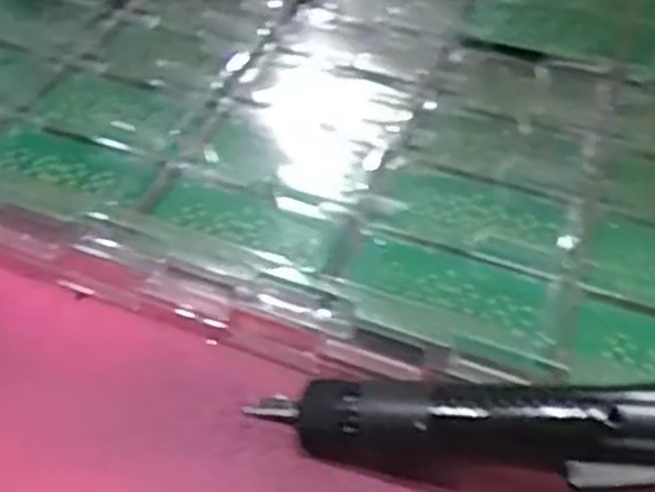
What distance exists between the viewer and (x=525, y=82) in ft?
2.02

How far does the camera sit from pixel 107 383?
434 millimetres

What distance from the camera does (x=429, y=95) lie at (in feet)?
1.95

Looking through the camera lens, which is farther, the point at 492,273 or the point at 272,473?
the point at 492,273

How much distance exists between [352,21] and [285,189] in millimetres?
209

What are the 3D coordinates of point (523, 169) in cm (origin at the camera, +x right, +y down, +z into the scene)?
(11.8, -4.7, 54.3)

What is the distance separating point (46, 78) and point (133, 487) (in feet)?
1.05

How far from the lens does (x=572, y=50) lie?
0.64 metres

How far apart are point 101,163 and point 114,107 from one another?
5.8cm

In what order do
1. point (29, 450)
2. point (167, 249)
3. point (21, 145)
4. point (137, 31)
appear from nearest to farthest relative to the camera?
point (29, 450) → point (167, 249) → point (21, 145) → point (137, 31)

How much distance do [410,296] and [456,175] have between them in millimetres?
110

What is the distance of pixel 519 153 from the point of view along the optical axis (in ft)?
1.82

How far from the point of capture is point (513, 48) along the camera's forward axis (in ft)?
2.11

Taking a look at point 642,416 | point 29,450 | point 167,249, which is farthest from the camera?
point 167,249

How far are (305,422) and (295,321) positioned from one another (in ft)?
0.18

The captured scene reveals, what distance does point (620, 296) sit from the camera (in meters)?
0.48

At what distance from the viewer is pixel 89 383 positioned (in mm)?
435

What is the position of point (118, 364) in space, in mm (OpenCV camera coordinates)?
(-104, 59, 443)

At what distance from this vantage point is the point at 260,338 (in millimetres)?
456

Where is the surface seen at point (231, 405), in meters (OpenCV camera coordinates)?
(-0.046, 0.077, 0.435)

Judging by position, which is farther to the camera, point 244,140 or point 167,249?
point 244,140

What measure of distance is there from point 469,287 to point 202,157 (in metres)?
0.17

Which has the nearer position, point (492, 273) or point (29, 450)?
point (29, 450)
